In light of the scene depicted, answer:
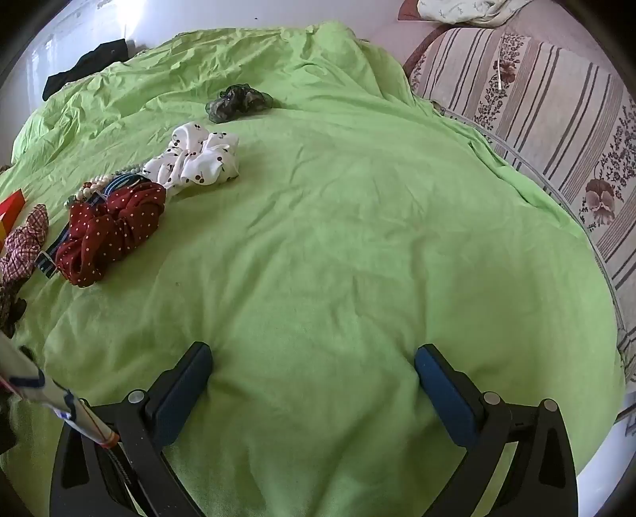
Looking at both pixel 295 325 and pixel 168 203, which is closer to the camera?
pixel 295 325

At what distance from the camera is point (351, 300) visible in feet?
0.413

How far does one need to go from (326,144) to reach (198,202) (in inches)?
6.21

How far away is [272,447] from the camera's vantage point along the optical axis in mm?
78

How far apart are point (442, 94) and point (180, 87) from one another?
541mm

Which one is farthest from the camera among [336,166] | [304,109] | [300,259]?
[304,109]

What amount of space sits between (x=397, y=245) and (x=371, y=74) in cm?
42.9

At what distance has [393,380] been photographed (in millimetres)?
100

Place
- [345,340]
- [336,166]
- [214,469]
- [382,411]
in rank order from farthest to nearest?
[336,166], [345,340], [382,411], [214,469]

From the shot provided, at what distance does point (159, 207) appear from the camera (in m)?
0.132

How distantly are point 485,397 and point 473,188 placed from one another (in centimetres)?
24.7

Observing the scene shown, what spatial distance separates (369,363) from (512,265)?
0.160 meters

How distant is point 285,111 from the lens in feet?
1.072

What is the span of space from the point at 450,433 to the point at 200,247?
0.161 metres

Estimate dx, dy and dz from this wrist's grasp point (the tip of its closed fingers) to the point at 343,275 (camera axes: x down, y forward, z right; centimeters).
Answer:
(-3.6, 0.7, 1.5)

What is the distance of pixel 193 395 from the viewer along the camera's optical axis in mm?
81

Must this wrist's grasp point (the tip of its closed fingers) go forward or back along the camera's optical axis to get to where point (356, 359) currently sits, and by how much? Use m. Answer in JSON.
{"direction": "back", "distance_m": 0.024}

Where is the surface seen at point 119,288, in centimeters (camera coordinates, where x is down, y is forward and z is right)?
(0.9, 11.3, -11.8)

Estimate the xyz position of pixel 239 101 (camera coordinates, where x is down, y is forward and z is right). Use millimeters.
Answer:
(-268, 296, -115)

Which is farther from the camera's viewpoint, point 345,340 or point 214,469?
point 345,340

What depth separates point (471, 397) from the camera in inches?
2.57

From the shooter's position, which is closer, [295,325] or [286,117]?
[295,325]

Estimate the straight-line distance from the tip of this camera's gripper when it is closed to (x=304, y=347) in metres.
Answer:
0.023

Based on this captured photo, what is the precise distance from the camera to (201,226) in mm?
152

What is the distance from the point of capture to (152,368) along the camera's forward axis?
0.089 m

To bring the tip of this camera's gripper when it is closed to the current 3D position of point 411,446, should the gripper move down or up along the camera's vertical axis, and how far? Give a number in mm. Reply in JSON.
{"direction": "down", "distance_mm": 38}

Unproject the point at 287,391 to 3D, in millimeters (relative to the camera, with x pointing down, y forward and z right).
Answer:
(49, 93, -11)
